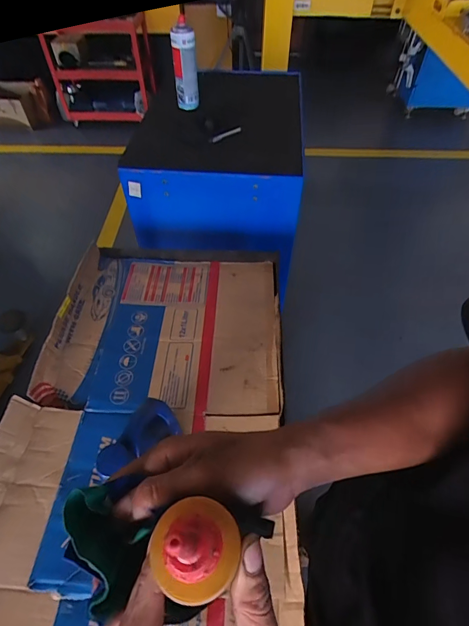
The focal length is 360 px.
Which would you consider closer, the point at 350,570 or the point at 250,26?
the point at 350,570

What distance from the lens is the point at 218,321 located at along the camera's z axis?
791 mm

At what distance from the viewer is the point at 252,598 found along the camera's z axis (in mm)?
199

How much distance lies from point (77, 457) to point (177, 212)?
656 millimetres

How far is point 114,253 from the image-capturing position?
90.9 cm

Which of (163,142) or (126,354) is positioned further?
(163,142)

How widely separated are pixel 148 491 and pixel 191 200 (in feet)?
2.712

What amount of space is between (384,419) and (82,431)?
1.752ft

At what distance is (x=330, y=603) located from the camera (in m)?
0.387

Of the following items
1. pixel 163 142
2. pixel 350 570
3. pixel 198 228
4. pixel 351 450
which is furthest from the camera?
pixel 163 142

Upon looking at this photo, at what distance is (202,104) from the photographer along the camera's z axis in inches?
45.37

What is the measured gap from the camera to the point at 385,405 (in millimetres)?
327

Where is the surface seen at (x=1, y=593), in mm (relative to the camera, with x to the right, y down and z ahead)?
(-326, 392, 507)

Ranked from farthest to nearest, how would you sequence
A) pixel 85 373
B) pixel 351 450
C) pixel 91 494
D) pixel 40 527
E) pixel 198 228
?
pixel 198 228 > pixel 85 373 > pixel 40 527 > pixel 351 450 > pixel 91 494

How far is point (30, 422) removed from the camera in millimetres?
632

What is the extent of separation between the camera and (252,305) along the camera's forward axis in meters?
0.825

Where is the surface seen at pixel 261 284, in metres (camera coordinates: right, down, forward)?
(0.064, -0.067, 0.854)

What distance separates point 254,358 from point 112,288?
14.90 inches

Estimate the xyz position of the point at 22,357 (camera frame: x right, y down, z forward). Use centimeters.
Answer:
(-102.4, 21.3, 175.0)

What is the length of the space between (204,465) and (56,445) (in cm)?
49.9

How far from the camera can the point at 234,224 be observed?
1017 mm

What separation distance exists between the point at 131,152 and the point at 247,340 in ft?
2.935

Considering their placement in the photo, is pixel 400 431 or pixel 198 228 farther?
pixel 198 228
